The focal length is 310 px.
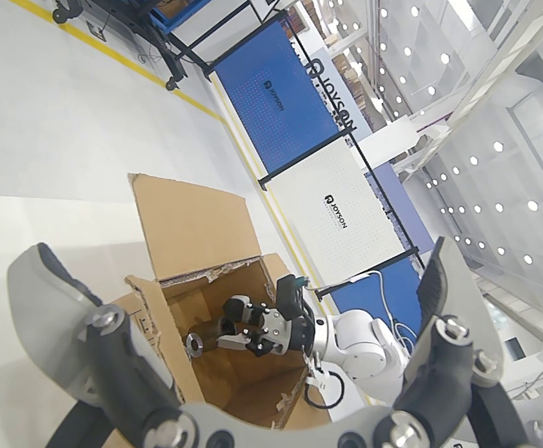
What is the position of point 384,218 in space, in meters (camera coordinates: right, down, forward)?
(1.108, -0.057, 2.970)

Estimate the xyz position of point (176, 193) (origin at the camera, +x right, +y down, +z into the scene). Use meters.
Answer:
(-0.120, -0.039, 0.396)

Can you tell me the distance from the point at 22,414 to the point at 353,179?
9.938 feet

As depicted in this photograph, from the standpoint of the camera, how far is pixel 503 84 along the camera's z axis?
4.782 meters

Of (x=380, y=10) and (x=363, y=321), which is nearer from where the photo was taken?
(x=363, y=321)

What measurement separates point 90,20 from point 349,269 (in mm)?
2894

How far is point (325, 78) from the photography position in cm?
343.6

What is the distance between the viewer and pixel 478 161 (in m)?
6.268

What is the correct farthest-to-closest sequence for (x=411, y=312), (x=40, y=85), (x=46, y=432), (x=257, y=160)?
(x=257, y=160) → (x=411, y=312) → (x=40, y=85) → (x=46, y=432)

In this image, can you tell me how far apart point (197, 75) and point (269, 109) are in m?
0.857

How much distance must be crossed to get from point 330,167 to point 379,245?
0.928 metres

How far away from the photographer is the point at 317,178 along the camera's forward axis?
3191 millimetres

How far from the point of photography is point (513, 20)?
385.9cm

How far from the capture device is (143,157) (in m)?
1.801

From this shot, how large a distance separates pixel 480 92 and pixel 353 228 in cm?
384.8

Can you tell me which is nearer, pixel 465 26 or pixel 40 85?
pixel 40 85

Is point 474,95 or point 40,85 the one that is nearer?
point 40,85

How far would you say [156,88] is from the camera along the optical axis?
2357 mm

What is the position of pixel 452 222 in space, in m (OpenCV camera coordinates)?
(4.239, -0.033, 6.958)

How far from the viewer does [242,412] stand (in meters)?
0.480

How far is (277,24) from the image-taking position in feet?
10.780

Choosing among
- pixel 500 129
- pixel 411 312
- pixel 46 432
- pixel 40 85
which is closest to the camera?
pixel 46 432

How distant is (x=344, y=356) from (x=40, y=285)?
50.1cm
